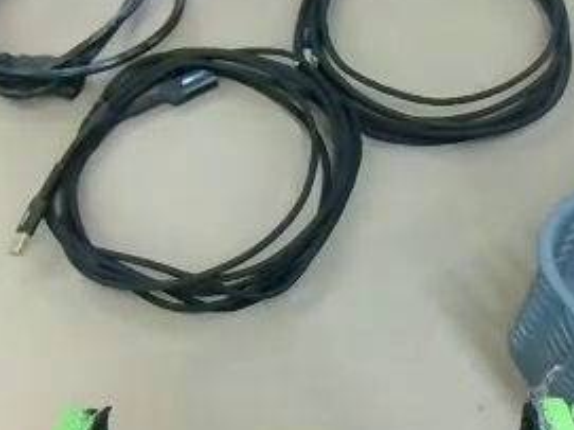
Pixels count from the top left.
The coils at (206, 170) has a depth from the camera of 43.2 cm.
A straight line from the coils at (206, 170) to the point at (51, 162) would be 9.6 cm long.
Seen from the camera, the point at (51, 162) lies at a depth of 44.3 cm.
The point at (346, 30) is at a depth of 46.3 cm.
